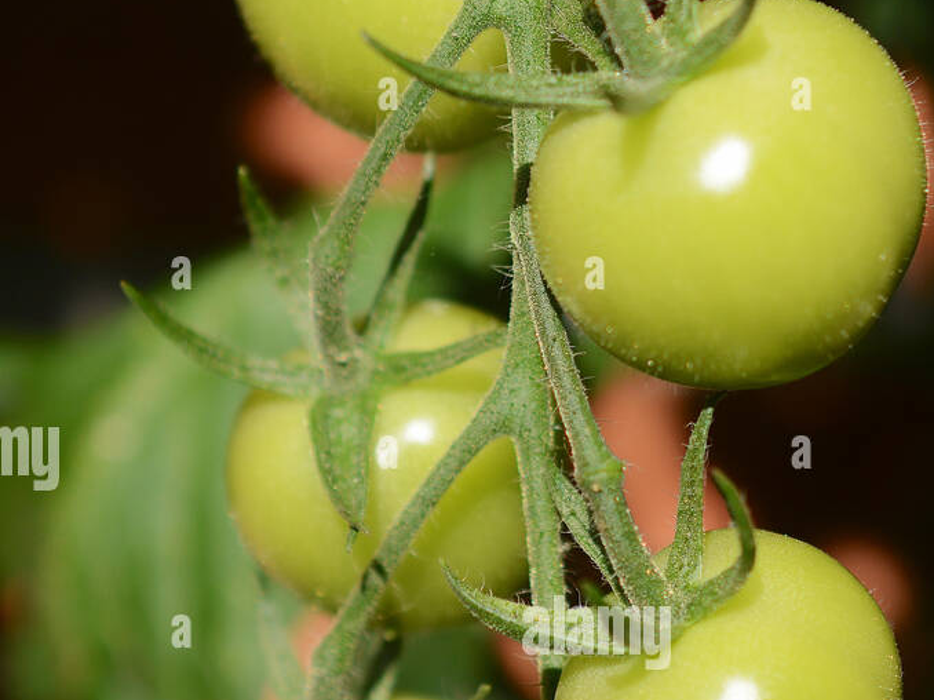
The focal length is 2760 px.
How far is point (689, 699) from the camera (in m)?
0.24
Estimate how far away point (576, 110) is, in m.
0.23
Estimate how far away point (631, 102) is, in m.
0.22
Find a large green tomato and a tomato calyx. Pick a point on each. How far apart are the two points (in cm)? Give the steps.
Large green tomato: pixel (737, 204), depth ≈ 22.0 cm
Tomato calyx: pixel (608, 73), depth ≈ 22.2 cm
Gap across the image ≈ 1.5 cm
Depth gap = 22.2 − 22.0 = 0.2 cm
Straight-line distance = √(gap across the image² + depth gap²) = √(1.5² + 0.2²) = 1.5 cm
